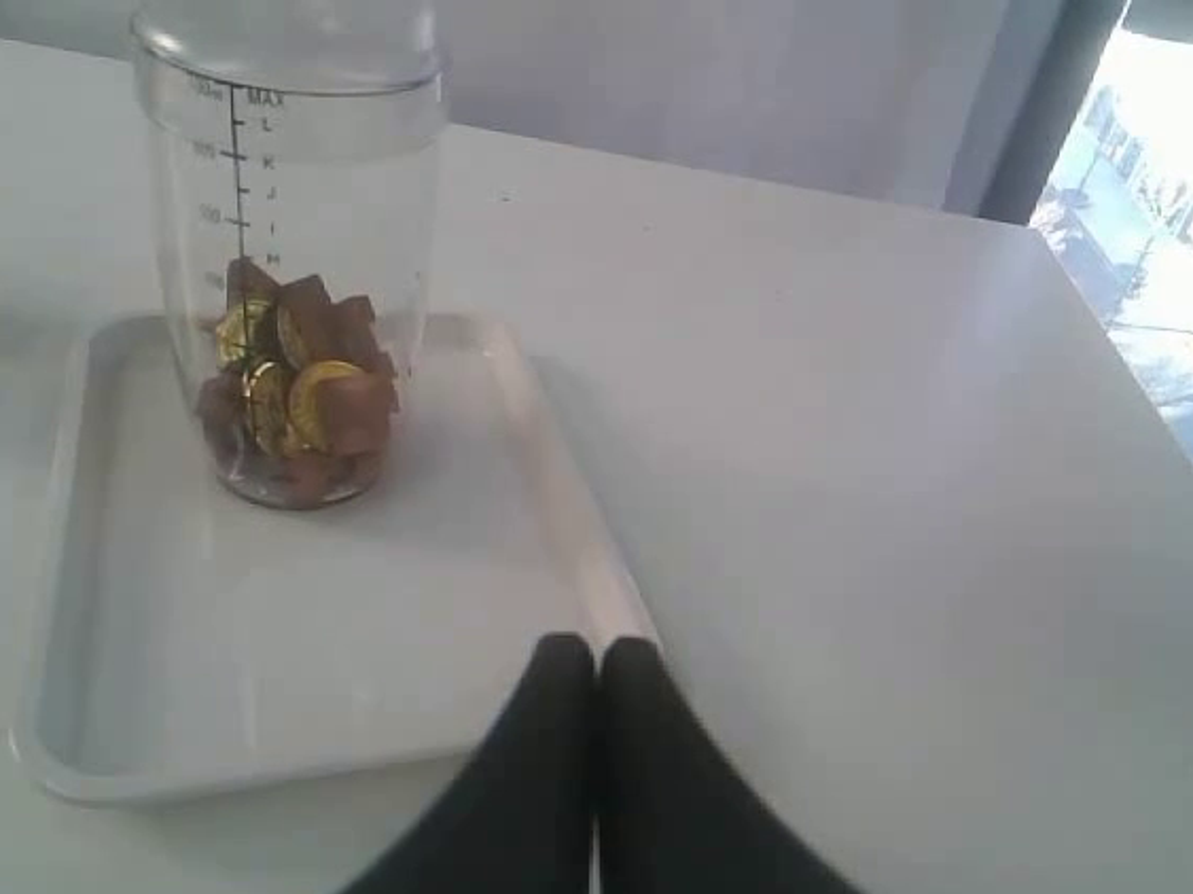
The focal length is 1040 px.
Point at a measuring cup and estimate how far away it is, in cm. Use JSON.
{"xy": [299, 115], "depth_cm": 27.9}
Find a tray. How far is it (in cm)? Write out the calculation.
Position in the image: (229, 645)
Endpoints: (47, 563), (617, 555)
Apparent size = √((617 - 47)² + (563 - 555)²) = 570 px
True size ≈ 19.1 cm
Distance from the camera = focal length · true size / apparent size = 1040 · 19.1 / 570 = 34.8 cm
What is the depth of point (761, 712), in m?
0.347
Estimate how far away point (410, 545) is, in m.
0.382
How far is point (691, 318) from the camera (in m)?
0.564
